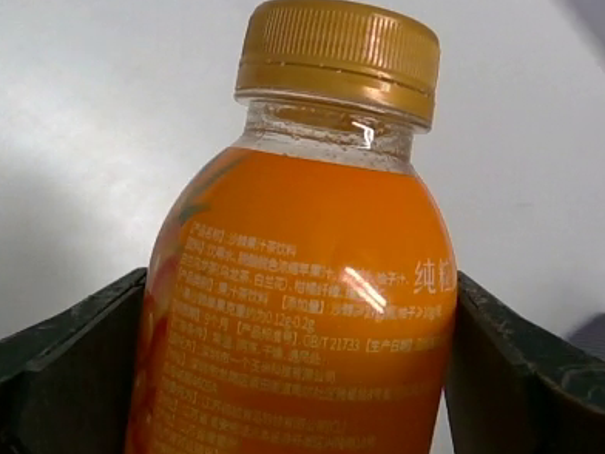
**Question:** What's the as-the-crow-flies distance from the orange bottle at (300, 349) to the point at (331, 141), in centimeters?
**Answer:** 3.9 cm

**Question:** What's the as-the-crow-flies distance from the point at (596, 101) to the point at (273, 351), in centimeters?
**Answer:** 52.3 cm

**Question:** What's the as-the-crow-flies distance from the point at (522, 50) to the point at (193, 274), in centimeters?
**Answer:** 44.4 cm

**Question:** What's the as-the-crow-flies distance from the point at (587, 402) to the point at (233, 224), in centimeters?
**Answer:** 6.0 cm

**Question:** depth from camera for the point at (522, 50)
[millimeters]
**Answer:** 474 mm

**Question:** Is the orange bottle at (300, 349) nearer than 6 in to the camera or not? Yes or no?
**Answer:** yes

